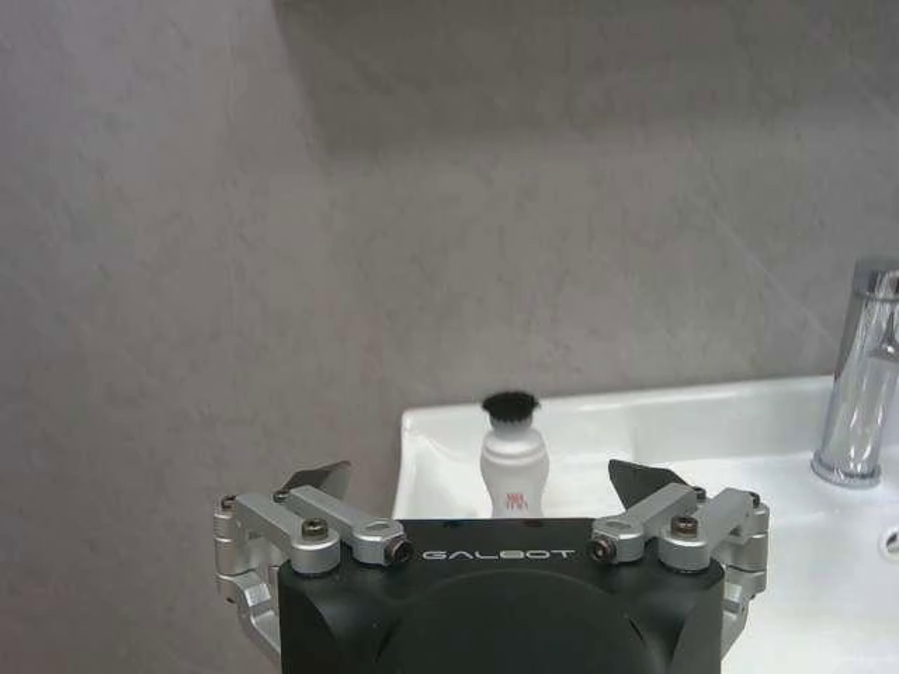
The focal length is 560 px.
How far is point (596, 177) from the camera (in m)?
0.486
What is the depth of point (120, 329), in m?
0.528
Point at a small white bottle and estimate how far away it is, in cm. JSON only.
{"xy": [513, 455], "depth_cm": 33.3}
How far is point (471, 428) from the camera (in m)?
0.519
